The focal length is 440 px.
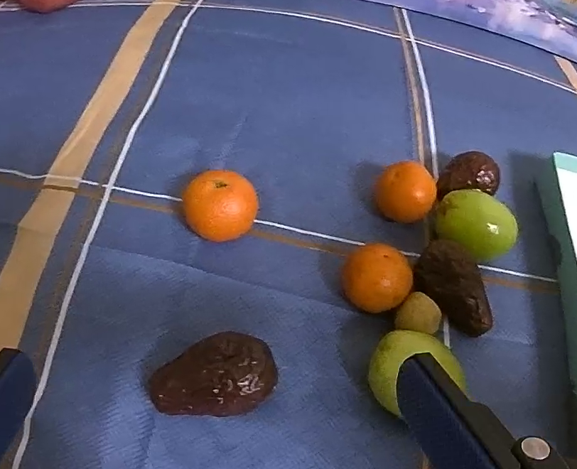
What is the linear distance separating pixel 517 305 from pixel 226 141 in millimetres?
205

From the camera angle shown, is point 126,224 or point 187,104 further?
point 187,104

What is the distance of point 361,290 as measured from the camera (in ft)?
0.668

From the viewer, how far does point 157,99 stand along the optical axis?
282 mm

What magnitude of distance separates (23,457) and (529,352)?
0.267 m

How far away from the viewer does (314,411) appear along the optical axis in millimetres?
189

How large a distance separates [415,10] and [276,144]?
0.844 ft

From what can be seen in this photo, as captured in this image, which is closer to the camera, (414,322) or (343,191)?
(414,322)

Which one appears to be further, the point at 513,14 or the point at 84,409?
the point at 513,14

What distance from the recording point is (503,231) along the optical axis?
222 millimetres

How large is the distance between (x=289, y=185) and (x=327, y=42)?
6.25 inches

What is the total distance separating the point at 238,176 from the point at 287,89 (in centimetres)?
11.1

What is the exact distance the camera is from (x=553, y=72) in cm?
37.5

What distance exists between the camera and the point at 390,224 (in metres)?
0.250

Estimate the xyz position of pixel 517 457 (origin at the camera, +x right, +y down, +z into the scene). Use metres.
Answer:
(0.047, 0.043, 0.069)

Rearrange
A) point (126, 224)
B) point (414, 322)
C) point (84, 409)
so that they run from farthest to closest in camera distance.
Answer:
1. point (126, 224)
2. point (414, 322)
3. point (84, 409)

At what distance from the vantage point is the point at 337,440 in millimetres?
183

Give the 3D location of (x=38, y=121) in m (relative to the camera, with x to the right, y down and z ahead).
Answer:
(-0.173, -0.080, 0.262)

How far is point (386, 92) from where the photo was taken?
12.27 inches

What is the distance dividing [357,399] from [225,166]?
0.151m

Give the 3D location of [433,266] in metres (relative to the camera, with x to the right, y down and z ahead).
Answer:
(0.074, 0.016, 0.213)

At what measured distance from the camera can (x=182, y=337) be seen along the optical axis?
0.200 meters

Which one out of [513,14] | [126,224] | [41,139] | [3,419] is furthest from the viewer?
[513,14]
